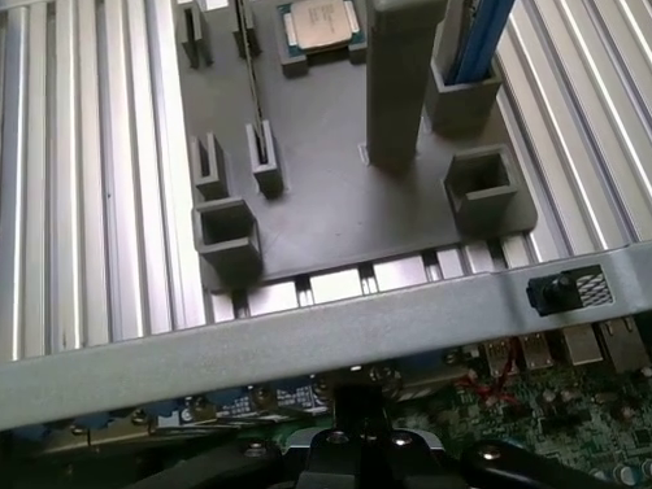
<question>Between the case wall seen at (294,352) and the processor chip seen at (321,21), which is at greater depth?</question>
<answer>The processor chip.</answer>
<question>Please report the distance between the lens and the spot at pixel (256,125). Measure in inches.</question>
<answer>Approx. 13 inches.</answer>
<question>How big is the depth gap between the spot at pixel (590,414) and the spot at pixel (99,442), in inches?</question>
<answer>Approx. 4 inches.</answer>
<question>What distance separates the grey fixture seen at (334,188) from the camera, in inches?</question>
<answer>Approx. 13 inches.</answer>
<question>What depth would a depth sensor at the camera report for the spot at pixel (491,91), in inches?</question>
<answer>Approx. 12 inches.</answer>
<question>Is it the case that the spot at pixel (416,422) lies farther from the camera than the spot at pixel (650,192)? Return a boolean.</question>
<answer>False</answer>
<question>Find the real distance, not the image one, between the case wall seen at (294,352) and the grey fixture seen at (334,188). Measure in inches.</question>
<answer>Approx. 8 inches.</answer>
